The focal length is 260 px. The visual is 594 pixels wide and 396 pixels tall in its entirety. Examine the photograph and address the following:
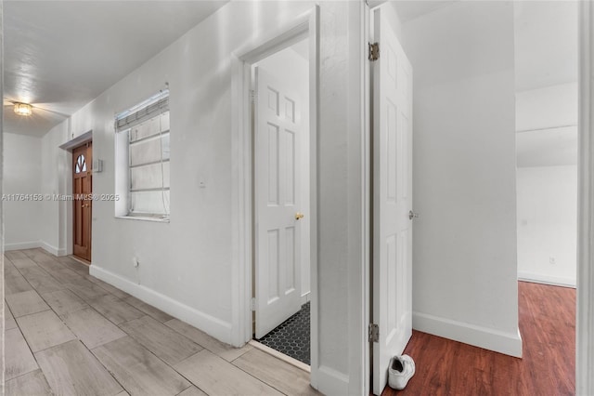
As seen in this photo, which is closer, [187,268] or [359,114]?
[359,114]

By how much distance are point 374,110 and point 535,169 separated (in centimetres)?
319

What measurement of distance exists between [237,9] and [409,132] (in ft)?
5.09

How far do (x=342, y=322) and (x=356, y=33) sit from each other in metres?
1.50

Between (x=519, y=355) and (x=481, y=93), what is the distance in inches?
71.9

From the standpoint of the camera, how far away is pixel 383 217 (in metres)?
1.42

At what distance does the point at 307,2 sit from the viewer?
148cm

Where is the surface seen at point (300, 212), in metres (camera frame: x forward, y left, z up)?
(2.42, -0.03, -0.14)

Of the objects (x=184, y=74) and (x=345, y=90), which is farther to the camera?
(x=184, y=74)

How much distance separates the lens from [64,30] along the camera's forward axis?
2.17 metres

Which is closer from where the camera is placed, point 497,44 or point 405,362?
point 405,362

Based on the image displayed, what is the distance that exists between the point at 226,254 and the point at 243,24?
1.65 meters

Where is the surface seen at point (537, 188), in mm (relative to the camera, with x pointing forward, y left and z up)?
(3230, -3024, 122)

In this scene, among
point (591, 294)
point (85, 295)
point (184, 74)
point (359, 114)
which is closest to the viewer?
point (591, 294)

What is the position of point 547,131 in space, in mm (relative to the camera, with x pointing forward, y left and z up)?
(2938, -2856, 758)

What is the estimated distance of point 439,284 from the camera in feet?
6.70

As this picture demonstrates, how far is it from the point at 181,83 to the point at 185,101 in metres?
0.19

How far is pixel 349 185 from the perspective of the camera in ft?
4.41

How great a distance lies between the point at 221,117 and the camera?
1.96m

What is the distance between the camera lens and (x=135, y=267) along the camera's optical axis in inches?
110

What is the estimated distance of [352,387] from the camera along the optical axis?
1.32 meters

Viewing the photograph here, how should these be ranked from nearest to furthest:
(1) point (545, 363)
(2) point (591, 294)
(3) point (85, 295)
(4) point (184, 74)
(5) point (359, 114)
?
1. (2) point (591, 294)
2. (5) point (359, 114)
3. (1) point (545, 363)
4. (4) point (184, 74)
5. (3) point (85, 295)

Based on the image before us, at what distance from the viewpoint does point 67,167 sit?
477 centimetres
